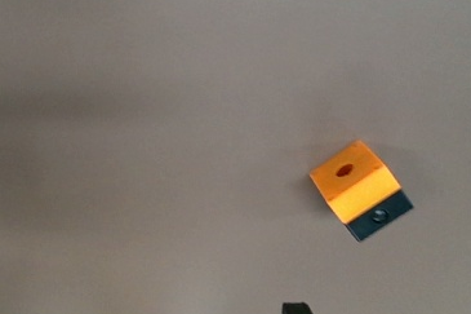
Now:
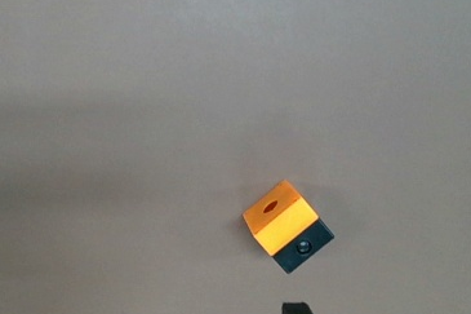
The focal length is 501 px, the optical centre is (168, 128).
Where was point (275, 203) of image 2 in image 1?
[351, 167]
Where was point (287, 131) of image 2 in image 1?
[368, 87]
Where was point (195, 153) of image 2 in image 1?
[265, 107]
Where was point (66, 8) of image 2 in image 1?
out of view
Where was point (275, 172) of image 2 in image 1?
[350, 131]
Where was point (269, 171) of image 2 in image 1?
[343, 129]
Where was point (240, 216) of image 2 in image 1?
[307, 174]
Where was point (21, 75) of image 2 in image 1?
[75, 14]
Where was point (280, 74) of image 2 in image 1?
[370, 23]
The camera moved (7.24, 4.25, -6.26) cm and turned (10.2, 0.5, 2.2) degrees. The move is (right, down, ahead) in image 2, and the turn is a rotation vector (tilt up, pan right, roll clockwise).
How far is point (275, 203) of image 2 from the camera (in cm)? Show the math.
In image 1: (351, 167)
Lens distortion: small
With the camera's turn undone = (351, 167) rotated by (-10.2, -0.5, -2.2) degrees = (354, 251)
Disparity in x = 354 − 275 = 79 px
Pixels from centre = 354 − 168 = 186 px
Depth = (focal length × move right − pixels from centre × move ahead) / disparity = (501 × 7.24 − 186 × (-6.26)) / 79 = (3627.24 − (-1164.36)) / 79 = 4791.6 / 79 = 60.7 cm
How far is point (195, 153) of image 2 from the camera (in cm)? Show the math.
In image 1: (265, 107)
Lens distortion: small
With the camera's turn undone = (265, 107) rotated by (-10.2, -0.5, -2.2) degrees = (262, 193)
Disparity in x = 262 − 195 = 67 px
Pixels from centre = 262 − 168 = 94 px
Depth = (focal length × move right − pixels from centre × move ahead) / disparity = (501 × 7.24 − 94 × (-6.26)) / 67 = (3627.24 − (-588.44)) / 67 = 4215.68 / 67 = 62.9 cm
